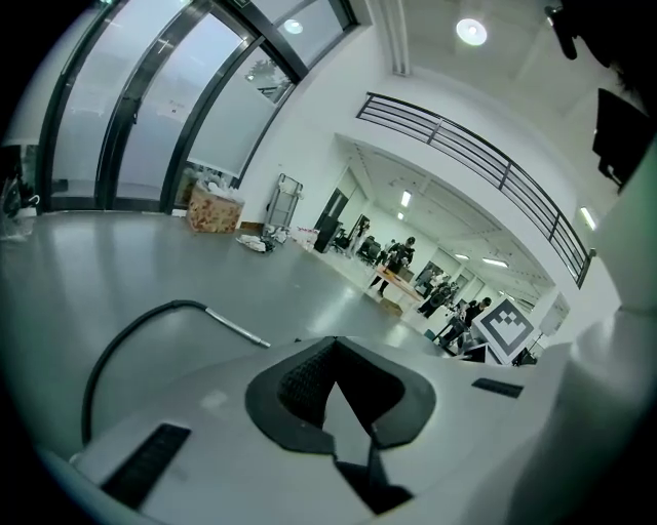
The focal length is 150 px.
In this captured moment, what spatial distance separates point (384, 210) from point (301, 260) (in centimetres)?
546.0

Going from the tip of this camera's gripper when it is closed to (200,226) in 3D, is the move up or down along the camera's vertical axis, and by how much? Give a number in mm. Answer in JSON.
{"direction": "up", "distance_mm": 516}

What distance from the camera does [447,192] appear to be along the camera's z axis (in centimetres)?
272.1

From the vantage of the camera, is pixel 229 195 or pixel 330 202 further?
pixel 330 202

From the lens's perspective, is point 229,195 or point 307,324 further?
point 229,195

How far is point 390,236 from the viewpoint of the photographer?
6.699 metres

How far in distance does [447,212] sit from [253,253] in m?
4.608

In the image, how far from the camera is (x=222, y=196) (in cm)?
158.5

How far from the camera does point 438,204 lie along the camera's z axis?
11.077ft

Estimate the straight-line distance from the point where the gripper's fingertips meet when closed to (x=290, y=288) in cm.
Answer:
169.6

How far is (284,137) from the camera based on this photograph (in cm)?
193.5

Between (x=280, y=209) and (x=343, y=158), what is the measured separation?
7.150 feet

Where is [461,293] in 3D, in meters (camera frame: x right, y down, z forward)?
(6.233, 1.459, 6.201)

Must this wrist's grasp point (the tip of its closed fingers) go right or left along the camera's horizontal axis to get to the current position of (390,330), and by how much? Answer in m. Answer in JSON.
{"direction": "right", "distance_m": 0.825}

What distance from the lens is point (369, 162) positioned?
3.847m

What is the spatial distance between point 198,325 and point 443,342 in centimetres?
355.4

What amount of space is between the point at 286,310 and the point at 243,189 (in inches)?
77.49

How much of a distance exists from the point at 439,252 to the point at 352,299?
617.8 cm

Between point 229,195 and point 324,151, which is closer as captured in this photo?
point 229,195

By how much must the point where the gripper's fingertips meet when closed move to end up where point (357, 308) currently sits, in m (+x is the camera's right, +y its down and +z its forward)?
(0.356, 0.588, 2.066)

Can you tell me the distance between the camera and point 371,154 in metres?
3.317

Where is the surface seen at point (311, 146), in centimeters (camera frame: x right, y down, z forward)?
(-38.1, -215.5, 243.4)

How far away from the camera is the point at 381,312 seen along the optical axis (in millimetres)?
2478

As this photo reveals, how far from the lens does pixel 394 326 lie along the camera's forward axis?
2239 mm

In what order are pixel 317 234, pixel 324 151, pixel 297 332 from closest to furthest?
pixel 297 332, pixel 324 151, pixel 317 234

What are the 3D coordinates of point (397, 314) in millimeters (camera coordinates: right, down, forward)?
(1331, 1035, 2956)

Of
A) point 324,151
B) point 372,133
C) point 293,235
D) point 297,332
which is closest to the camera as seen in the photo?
point 297,332
